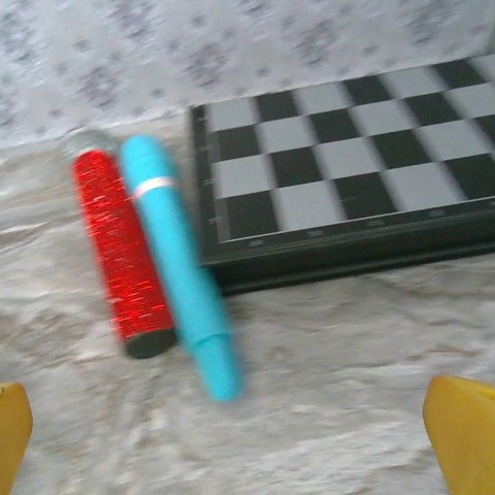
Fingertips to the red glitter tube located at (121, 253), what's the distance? 0.210 metres
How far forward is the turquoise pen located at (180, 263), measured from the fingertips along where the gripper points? 0.177 metres
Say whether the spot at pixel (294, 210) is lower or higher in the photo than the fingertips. higher
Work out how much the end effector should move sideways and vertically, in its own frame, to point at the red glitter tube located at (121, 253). left by 0.073 metres, down by 0.054 metres
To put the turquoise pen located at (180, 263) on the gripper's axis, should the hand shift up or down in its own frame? down
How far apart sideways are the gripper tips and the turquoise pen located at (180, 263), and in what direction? left by 0.029 metres
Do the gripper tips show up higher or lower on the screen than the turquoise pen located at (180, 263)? lower
